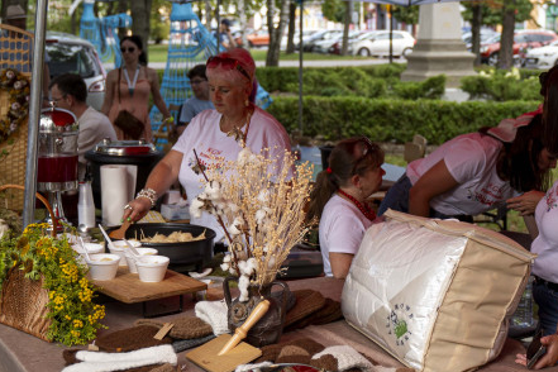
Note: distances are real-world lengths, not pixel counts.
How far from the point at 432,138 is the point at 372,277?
39.2ft

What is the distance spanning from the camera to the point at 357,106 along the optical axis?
48.8 feet

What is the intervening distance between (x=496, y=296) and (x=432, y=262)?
0.73 ft

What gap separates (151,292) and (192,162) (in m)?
1.28

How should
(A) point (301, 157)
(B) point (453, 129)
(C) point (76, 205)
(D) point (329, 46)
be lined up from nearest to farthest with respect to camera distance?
(C) point (76, 205) → (A) point (301, 157) → (B) point (453, 129) → (D) point (329, 46)

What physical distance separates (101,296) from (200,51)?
13693 mm

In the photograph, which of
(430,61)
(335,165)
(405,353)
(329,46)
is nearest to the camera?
(405,353)

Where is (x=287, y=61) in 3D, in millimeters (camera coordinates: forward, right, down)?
(37807, 388, -5230)

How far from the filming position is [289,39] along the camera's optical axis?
4467 centimetres

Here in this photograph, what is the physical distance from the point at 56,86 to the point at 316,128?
846 centimetres

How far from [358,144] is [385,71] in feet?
61.8

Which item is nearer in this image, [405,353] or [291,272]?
[405,353]

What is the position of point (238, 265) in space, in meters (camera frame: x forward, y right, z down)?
(2.79, -0.12, 0.24)

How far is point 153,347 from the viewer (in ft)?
9.15

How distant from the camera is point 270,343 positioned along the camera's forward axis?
2784mm

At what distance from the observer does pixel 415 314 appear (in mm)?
2538

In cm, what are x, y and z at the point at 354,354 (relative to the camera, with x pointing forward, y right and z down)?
(263, 22, 49)

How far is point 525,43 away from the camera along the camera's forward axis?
35.2 m

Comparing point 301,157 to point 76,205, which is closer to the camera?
point 76,205

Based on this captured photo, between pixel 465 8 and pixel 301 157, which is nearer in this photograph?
pixel 301 157

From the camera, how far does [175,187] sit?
518cm

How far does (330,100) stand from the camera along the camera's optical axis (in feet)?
49.8

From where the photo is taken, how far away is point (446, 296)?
248 centimetres
